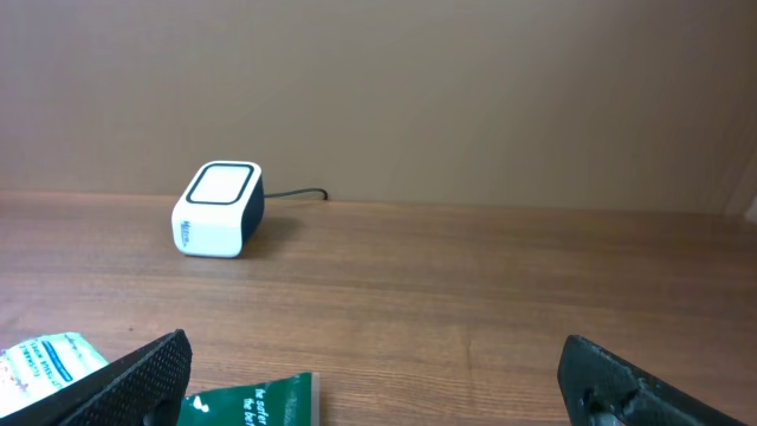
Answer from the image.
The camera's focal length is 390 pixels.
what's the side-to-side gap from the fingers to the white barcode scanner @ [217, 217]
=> 19.0 cm to the left
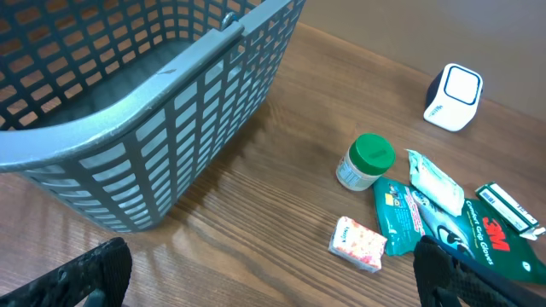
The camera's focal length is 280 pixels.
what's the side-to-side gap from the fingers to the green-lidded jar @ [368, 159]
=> 14.2 cm to the right
